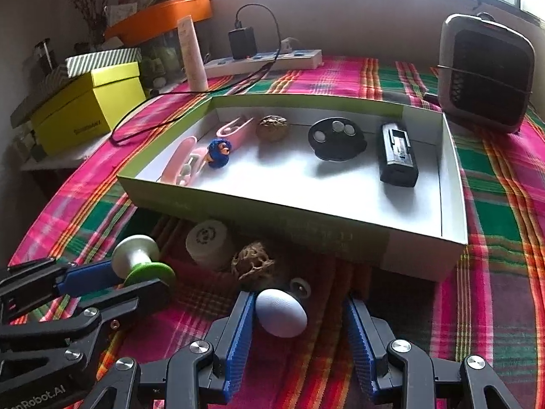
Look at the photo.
Q1. The toy at 281,315 — how wide is it in reality?
(a) 1.0 inches (b) 0.5 inches (c) 2.0 inches
A1. (a)

Q2. Quick check: how far is the toy at 281,315 from the yellow box at 99,91?
(a) 9.2 inches (b) 39.2 inches (c) 19.0 inches
A2. (c)

